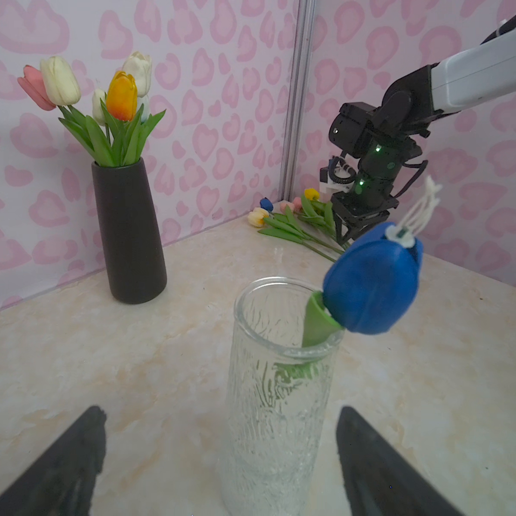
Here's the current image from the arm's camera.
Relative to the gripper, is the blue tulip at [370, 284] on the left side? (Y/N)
N.
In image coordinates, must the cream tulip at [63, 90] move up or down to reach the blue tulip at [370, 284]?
Down.
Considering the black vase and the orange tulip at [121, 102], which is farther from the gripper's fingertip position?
The black vase.
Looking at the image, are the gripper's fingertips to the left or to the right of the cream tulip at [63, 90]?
Right.
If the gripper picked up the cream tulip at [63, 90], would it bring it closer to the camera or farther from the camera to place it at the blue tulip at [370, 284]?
Closer.
